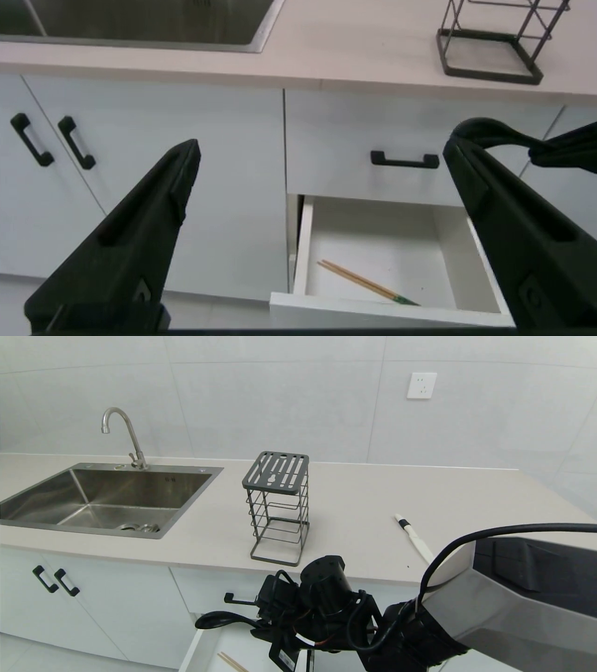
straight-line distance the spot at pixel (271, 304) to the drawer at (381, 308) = 15.1cm
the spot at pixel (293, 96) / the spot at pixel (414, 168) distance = 22.5cm
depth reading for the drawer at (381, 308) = 44.1cm
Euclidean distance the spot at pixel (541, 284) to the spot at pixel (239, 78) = 39.4cm
